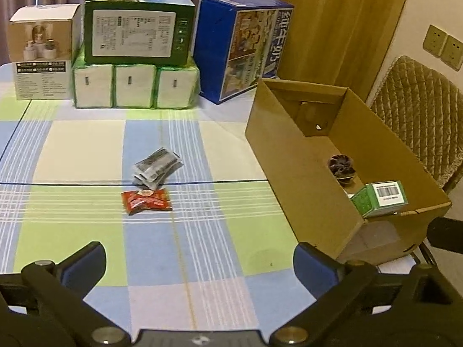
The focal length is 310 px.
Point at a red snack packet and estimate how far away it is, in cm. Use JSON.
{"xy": [147, 200], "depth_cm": 43.8}
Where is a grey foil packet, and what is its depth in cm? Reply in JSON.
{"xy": [157, 165], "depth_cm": 48.3}
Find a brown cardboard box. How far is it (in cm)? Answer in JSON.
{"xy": [297, 172], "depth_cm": 43.6}
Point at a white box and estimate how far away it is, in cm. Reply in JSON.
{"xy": [42, 53], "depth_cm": 53.5}
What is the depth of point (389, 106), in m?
0.905
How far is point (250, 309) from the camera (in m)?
0.347
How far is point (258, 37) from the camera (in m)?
0.669
